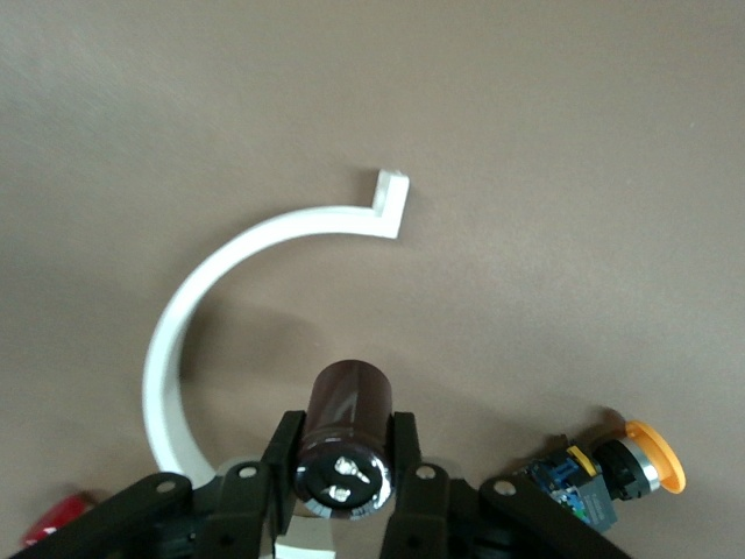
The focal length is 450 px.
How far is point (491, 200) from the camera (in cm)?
21.2
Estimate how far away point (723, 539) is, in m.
0.28
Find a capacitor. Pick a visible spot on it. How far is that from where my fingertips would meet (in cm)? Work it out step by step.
Where the fingertips would meet: at (347, 455), depth ≈ 16.4 cm
Capacitor: at (342, 472), depth ≈ 12.3 cm
Ahead = object depth - fingertip depth = 12.3 - 16.4 = -4.1 cm
Right of the fingertips ≈ 0.1 cm
Down from the fingertips ≈ -1.1 cm
Total distance = √(ahead² + right² + down²) = √((-4.1)² + 0.1² + (-1.1)²) = 4.2 cm
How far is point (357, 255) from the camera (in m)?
0.20
